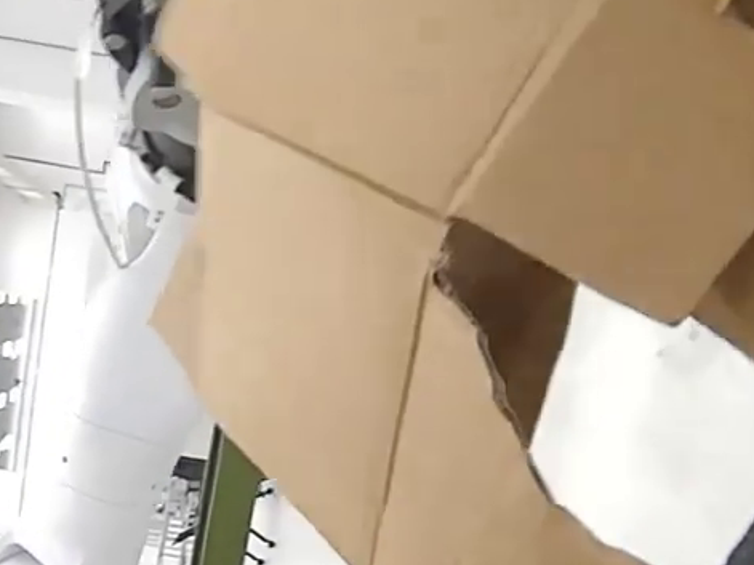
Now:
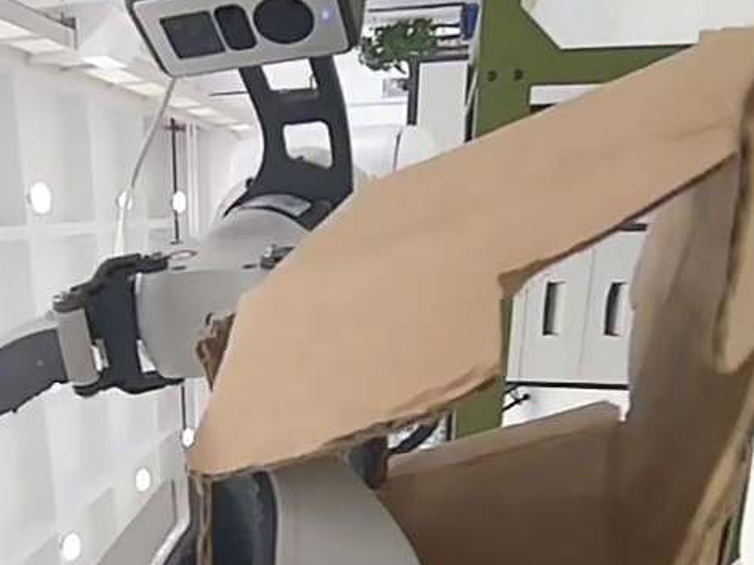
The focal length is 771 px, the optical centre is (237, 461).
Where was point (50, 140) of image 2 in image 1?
out of view
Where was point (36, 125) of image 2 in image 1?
out of view
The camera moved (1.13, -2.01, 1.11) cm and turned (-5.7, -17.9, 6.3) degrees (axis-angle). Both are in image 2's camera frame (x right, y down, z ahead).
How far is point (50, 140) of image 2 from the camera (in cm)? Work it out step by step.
Same point in image 1: out of view, so can't triangulate
Depth by eye ≈ 540.7 cm
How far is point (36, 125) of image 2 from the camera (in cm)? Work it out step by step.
Same point in image 1: out of view, so can't triangulate
Depth by eye ≈ 528.8 cm
